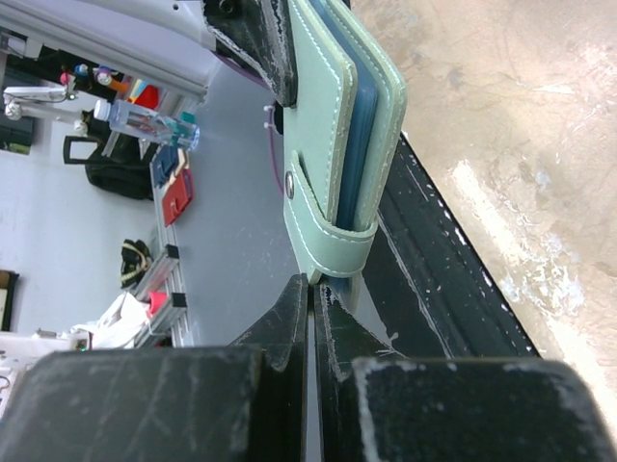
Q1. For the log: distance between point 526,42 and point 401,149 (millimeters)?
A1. 136 millimeters

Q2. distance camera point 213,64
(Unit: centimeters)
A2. It's roughly 74.0 centimeters from the lens.

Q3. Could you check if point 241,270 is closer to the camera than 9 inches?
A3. no

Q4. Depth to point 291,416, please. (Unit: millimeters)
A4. 55 millimeters, roughly.

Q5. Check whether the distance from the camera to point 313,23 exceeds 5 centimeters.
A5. yes

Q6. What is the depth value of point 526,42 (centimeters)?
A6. The camera is 30.5 centimeters from point 526,42.

